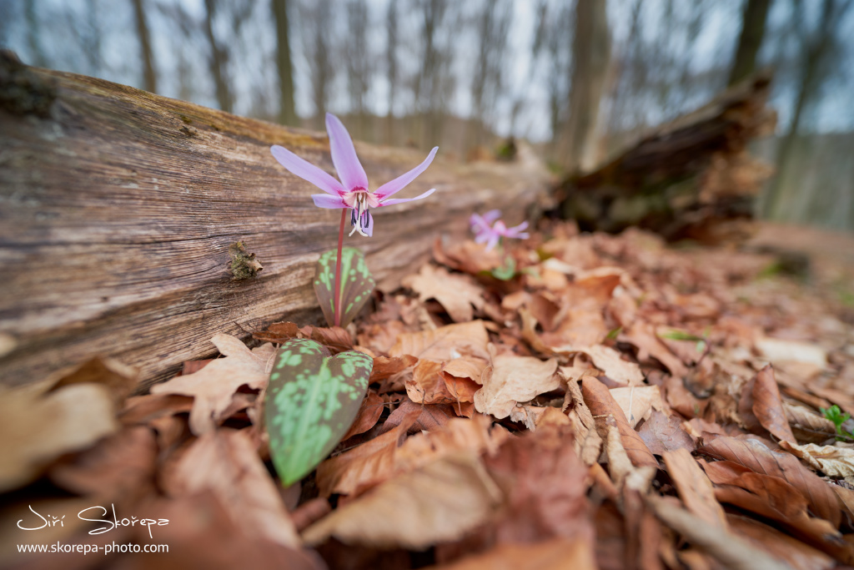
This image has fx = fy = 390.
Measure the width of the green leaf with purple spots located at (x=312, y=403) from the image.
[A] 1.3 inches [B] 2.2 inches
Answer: A
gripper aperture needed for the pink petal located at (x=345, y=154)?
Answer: 0.4 inches
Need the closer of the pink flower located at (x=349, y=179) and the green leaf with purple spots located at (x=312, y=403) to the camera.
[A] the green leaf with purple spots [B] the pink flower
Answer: A
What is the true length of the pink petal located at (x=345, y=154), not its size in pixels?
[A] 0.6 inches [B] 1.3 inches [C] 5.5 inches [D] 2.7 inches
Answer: B
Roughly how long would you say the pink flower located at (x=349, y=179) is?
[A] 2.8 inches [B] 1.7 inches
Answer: A
